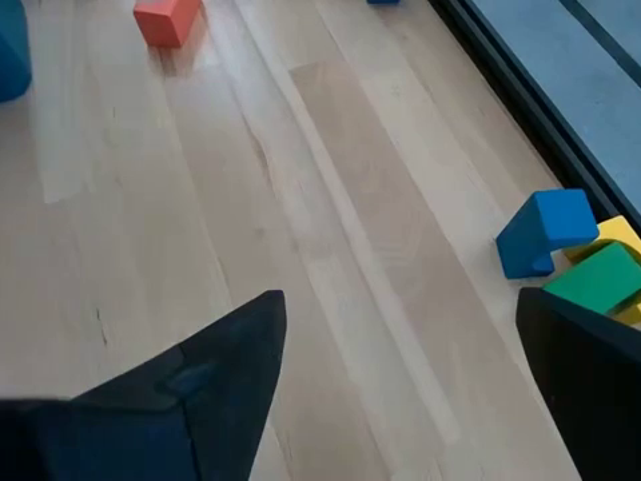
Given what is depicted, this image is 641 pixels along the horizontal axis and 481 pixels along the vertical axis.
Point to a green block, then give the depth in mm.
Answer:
[598,282], 234 mm

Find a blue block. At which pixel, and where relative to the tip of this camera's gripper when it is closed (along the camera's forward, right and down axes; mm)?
(545,231), offset (110, 99, -22)

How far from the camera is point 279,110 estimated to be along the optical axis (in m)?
0.327

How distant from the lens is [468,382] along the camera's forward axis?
0.242 meters

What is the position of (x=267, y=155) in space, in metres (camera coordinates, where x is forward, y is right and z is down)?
(0.310, -0.037, -0.060)

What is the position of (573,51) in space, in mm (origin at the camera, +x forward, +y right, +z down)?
(1506, 934, -698)

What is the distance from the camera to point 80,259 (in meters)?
0.279

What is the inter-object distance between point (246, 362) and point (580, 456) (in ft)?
0.216

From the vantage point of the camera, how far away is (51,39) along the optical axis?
0.360 metres

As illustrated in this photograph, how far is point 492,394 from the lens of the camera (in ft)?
0.784

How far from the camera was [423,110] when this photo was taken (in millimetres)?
326

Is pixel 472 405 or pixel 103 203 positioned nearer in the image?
pixel 472 405

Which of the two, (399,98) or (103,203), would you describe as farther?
(399,98)

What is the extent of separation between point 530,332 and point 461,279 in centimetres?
17.8

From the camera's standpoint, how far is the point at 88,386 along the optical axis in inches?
9.73

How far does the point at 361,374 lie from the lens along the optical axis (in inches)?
9.67

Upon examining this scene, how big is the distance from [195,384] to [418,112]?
301 millimetres

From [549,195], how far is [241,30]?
280 millimetres

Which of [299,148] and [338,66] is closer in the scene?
[299,148]
